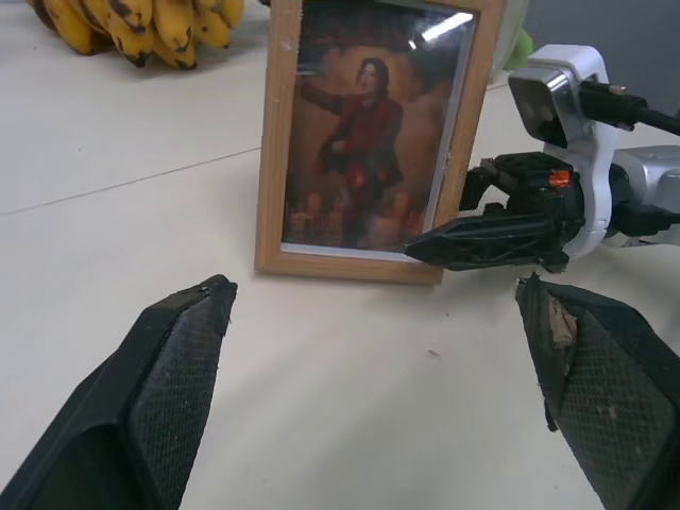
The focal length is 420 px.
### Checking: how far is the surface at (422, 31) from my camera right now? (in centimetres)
It's roughly 21.2 cm from the lens.

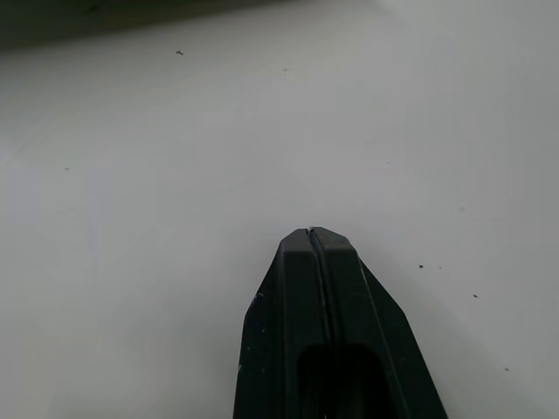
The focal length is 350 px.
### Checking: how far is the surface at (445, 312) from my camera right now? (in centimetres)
It's roughly 9.4 cm from the lens.

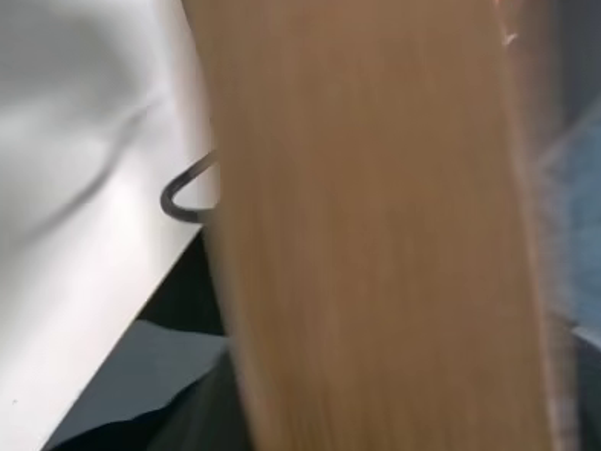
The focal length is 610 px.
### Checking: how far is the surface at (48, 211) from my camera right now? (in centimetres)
It's roughly 24.0 cm from the lens.

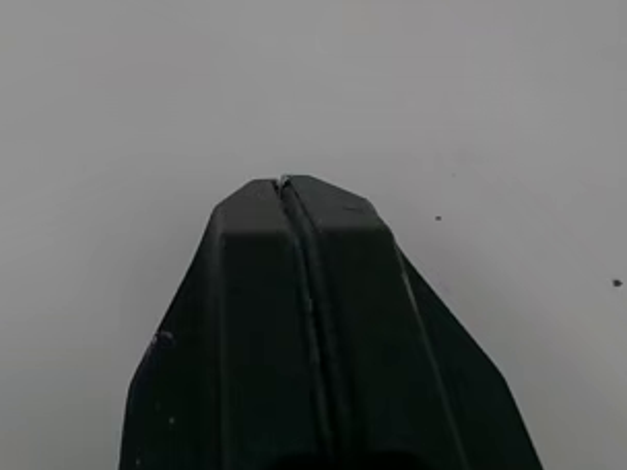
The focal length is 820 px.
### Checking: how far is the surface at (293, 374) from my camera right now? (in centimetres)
It's roughly 6.6 cm from the lens.

